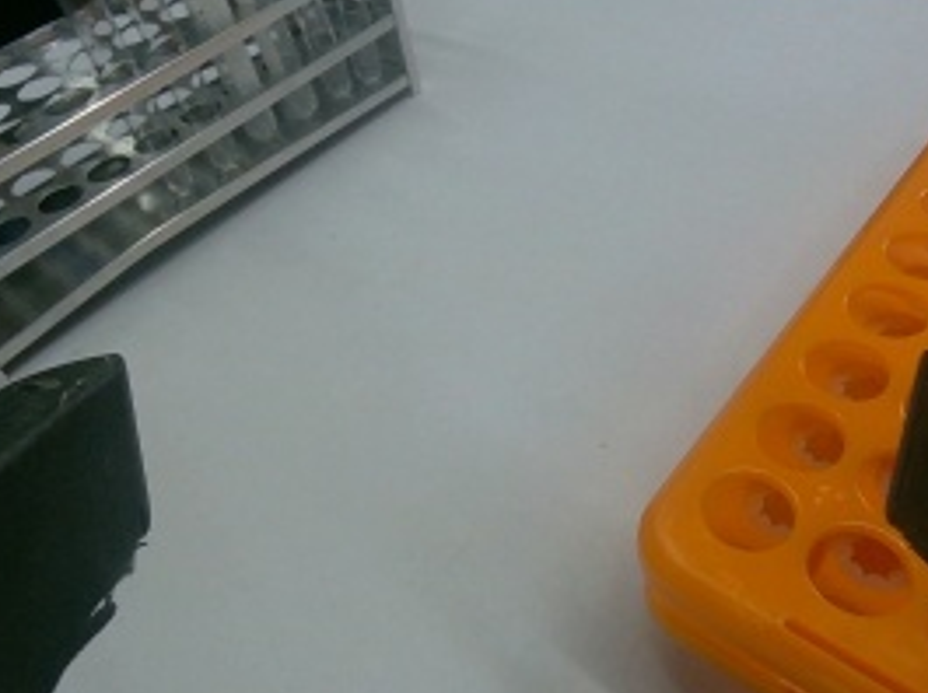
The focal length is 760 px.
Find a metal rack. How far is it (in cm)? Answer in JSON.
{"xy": [57, 194], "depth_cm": 30.1}
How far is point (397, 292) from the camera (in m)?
0.291
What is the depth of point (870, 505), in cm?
14.9
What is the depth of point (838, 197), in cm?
28.2
